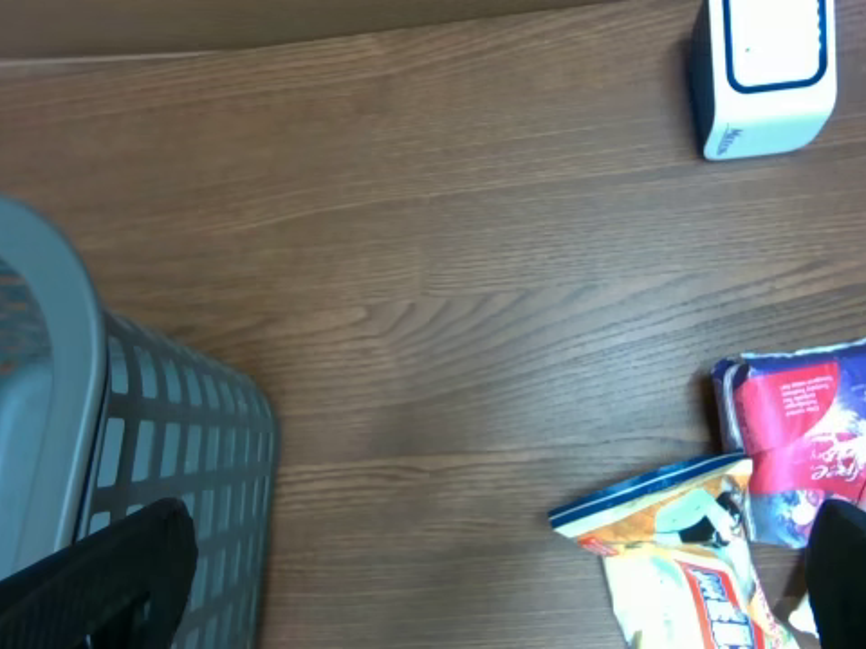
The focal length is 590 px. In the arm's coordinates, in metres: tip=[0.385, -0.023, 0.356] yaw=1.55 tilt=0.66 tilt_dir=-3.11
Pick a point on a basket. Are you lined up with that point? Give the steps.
Basket: at (80, 420)
Where the gripper would land if it went straight down: (509, 466)
Error right in the image ~ -0.142 m
Error up in the image ~ 0.022 m
Image right, in the arm's axes = (cos(yaw), sin(yaw)) = (cos(1.55), sin(1.55)) = (0.021, 1.000)
Image up, in the arm's axes = (-sin(yaw), cos(yaw)) = (-1.000, 0.021)
Move = error right * image right + error up * image up = -0.142 * (0.021, 1.000) + 0.022 * (-1.000, 0.021) = (-0.025, -0.142) m
Target = tip + move = (0.385, -0.023) + (-0.025, -0.142) = (0.360, -0.165) m
Distance to move = sqrt((-0.025)**2 + (-0.142)**2) = 0.144 m
Lined up (within 0.02 m)? 0.144 >= 0.02, so no
